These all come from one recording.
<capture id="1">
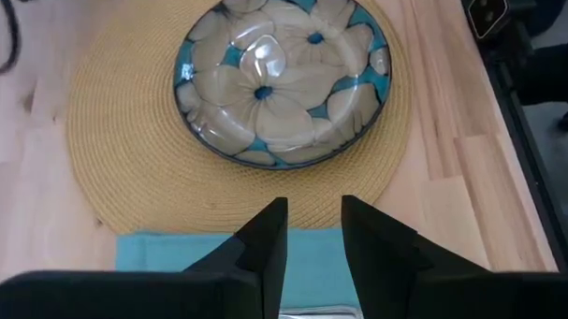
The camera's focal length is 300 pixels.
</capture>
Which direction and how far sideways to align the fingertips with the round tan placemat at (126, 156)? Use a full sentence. The horizontal offset in the image from the tool tip to the round tan placemat at (126, 156) is 18 cm to the left.
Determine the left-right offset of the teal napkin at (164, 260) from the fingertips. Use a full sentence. The off-center distance of the teal napkin at (164, 260) from the gripper centerline is 12 cm to the left.
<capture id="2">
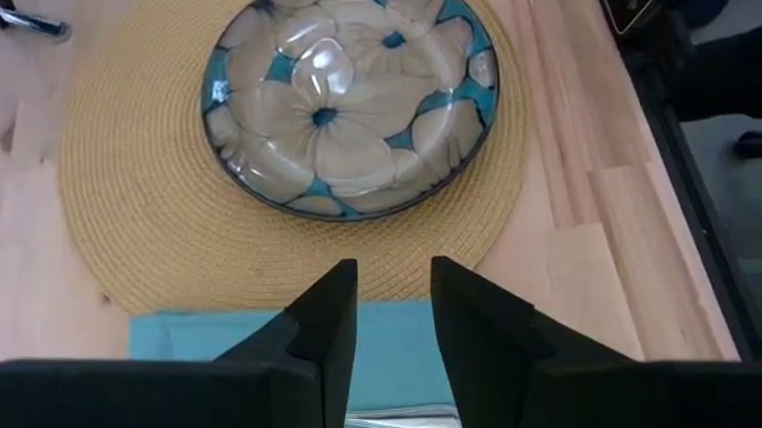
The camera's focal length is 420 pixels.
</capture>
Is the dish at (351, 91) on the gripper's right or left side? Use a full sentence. Relative to the gripper, the dish at (351, 91) is on the left.
